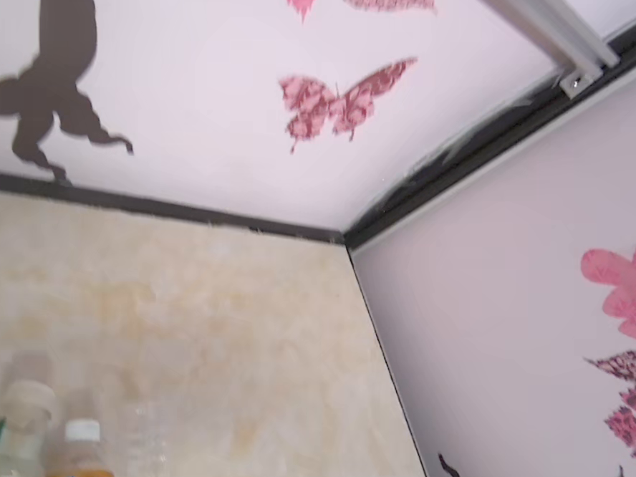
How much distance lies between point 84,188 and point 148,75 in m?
0.17

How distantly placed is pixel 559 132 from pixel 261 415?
55.2 cm

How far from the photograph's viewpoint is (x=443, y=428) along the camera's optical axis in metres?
0.81

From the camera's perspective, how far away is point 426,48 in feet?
2.05

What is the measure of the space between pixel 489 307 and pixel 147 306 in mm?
522

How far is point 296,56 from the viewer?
1.830ft

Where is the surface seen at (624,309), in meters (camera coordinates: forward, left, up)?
(0.695, -0.370, -0.087)

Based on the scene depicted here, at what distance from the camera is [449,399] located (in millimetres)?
818

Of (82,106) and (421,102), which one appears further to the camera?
(421,102)

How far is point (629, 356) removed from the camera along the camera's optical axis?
684mm

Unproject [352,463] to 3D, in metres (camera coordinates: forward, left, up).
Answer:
(0.653, -0.041, -0.282)

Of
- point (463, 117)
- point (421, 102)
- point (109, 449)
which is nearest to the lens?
point (109, 449)

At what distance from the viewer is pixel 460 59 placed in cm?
66.6

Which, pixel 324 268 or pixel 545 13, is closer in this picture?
pixel 545 13

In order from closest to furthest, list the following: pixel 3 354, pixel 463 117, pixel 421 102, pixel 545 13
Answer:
pixel 3 354
pixel 545 13
pixel 421 102
pixel 463 117

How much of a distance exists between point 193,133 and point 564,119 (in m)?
0.51

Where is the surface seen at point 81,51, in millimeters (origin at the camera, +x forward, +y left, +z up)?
(432, 227, 169)

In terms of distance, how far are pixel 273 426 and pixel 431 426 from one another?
0.35m

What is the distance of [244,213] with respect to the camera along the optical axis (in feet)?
2.48

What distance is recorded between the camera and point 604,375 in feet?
2.29

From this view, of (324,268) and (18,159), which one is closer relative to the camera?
(18,159)

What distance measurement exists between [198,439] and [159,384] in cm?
7.0

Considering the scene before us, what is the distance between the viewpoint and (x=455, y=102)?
2.450ft
